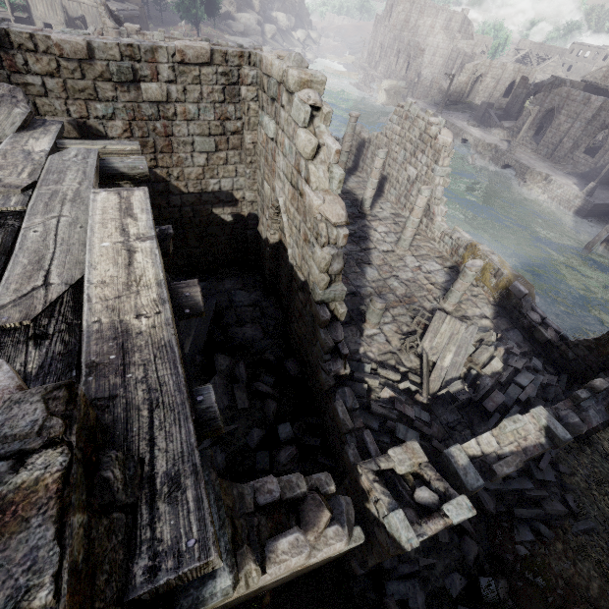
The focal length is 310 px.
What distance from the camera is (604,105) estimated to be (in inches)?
1244

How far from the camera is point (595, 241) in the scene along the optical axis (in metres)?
24.3

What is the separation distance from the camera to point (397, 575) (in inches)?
271

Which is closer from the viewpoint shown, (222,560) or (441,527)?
(222,560)

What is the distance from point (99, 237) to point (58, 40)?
6483 millimetres

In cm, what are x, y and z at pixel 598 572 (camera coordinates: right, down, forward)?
(724, 658, 780)

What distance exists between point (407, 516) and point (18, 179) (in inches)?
296

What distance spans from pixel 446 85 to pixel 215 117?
6404cm

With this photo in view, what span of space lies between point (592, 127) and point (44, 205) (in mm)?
47545

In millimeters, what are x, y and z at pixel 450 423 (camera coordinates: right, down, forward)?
(4268, 3486, 9228)

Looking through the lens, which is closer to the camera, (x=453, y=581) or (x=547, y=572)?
(x=453, y=581)

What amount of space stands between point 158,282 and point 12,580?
88.9 inches

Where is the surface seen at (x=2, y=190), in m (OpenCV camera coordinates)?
(-3.87, -1.47, 4.02)

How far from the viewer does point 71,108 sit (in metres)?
7.43

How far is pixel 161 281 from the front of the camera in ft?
9.81

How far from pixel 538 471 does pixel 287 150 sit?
1090 cm

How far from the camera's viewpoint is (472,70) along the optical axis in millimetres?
51964

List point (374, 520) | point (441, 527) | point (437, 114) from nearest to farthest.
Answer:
point (441, 527) → point (374, 520) → point (437, 114)

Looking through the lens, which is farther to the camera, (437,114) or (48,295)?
(437,114)

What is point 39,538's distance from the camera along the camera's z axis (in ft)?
3.75

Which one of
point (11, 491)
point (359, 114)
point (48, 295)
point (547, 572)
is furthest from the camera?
point (359, 114)

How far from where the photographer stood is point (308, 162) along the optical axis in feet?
21.2

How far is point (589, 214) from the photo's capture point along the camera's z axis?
96.6 ft
